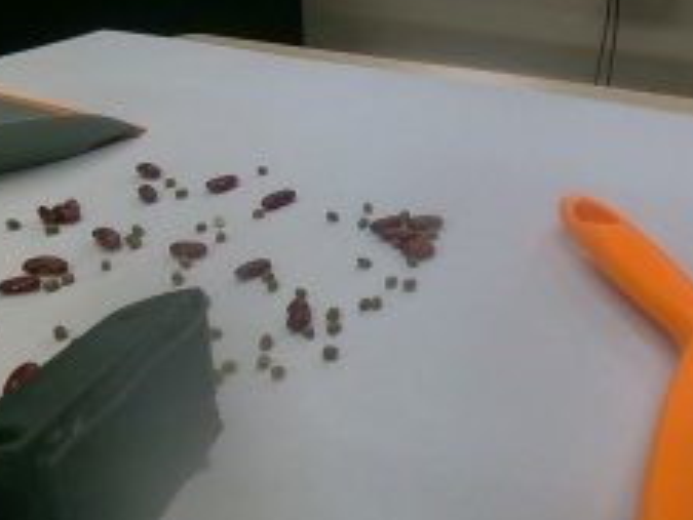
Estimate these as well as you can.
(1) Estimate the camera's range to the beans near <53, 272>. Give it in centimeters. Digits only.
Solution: 28.7
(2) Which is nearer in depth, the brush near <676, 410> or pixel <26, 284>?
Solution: brush near <676, 410>
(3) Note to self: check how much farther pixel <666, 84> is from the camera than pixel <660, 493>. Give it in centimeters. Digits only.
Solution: 120.8
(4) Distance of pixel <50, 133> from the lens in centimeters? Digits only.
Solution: 38.7
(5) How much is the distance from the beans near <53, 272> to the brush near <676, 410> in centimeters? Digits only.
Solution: 23.8
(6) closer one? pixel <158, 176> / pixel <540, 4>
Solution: pixel <158, 176>
